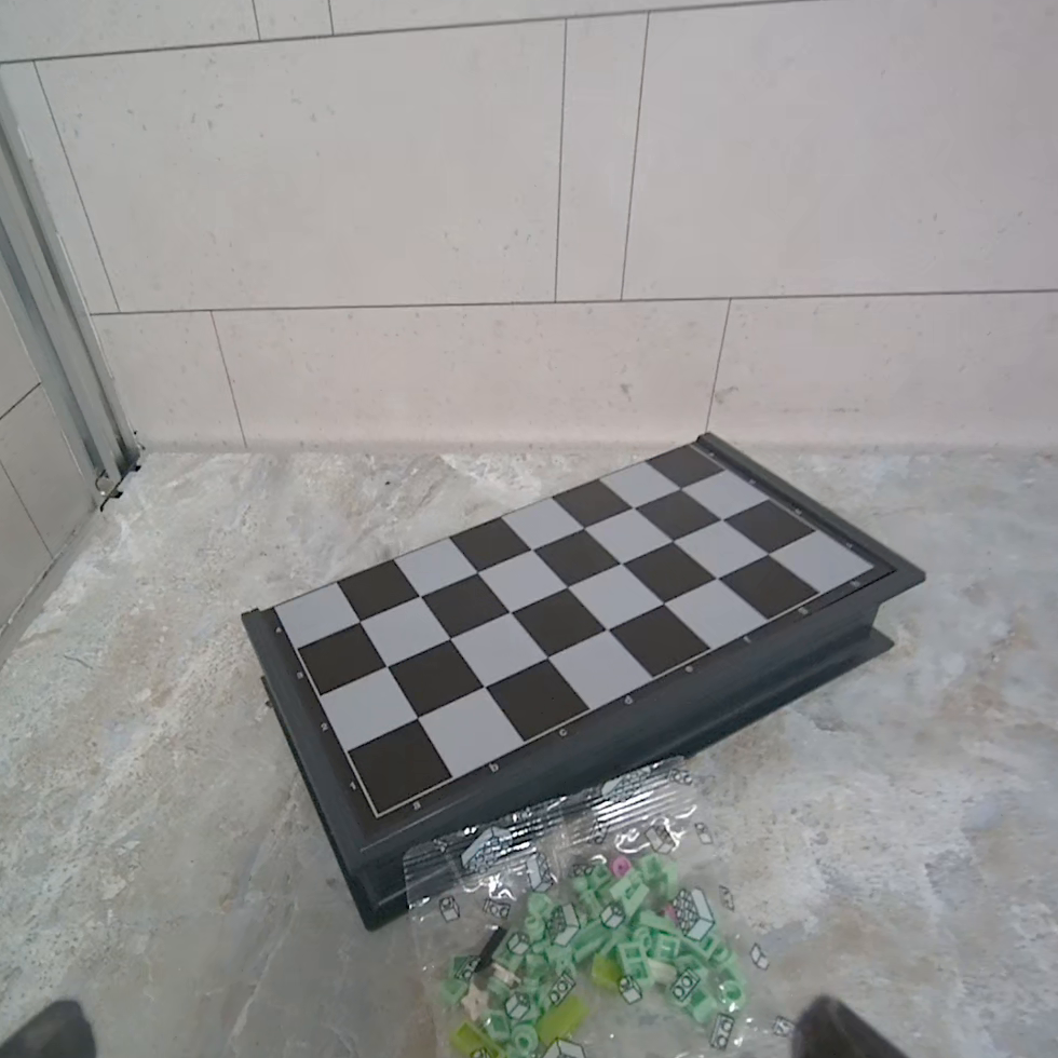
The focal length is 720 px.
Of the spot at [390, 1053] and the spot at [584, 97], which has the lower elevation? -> spot at [390, 1053]
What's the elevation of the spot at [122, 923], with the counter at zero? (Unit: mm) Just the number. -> 0
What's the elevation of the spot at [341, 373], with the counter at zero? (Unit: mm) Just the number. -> 31
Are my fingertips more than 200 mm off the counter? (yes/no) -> no
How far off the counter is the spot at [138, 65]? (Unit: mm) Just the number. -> 186
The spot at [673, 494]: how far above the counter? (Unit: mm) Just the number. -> 38
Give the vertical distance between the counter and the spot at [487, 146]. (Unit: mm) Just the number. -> 145
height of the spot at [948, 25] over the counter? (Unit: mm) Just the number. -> 180
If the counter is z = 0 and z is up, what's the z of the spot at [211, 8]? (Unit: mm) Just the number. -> 205
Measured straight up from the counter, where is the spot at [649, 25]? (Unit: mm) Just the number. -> 187
